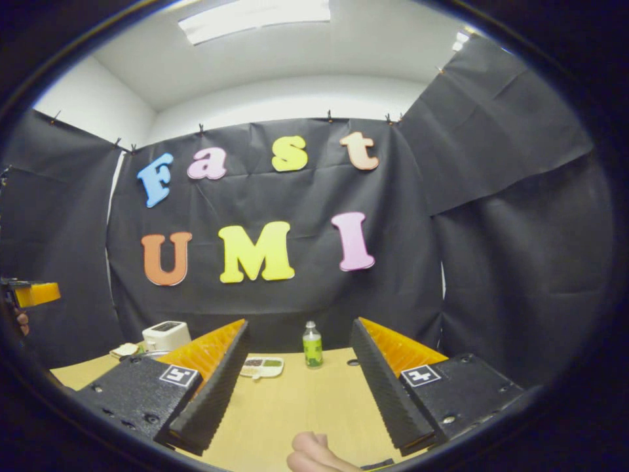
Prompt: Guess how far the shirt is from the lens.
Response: The camera can't see the shirt from here.

